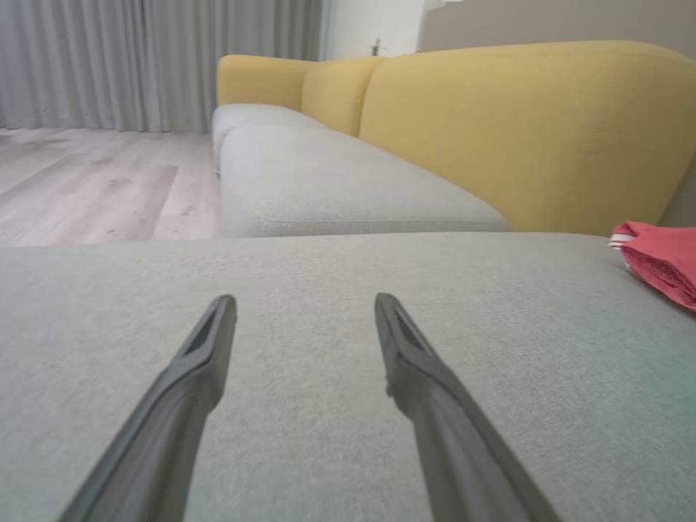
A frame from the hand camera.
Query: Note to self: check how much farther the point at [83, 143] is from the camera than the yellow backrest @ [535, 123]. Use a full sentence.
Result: The point at [83, 143] sits deeper in the scene than the yellow backrest @ [535, 123], by 1.629 m.
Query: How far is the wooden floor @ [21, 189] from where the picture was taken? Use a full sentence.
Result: By my estimate, the wooden floor @ [21, 189] is 1.449 m from the camera.
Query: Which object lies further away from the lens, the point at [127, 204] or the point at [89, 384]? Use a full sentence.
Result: Of the point at [127, 204] and the point at [89, 384], the camera is farther from the point at [127, 204].
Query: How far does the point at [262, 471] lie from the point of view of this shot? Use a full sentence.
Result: In camera coordinates, the point at [262, 471] has a depth of 0.158 m.
